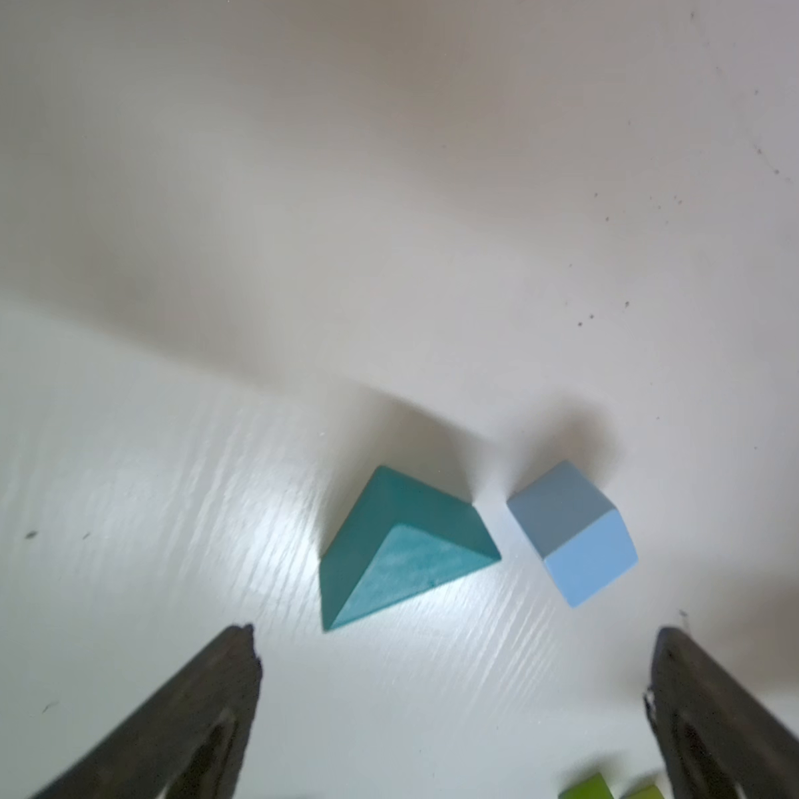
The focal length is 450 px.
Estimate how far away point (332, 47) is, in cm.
10.4
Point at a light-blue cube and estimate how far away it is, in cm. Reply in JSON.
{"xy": [568, 517], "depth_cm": 15.1}
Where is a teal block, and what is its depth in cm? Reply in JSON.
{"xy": [413, 539], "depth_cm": 12.6}
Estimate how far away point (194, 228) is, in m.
0.11
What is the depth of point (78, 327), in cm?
10.8
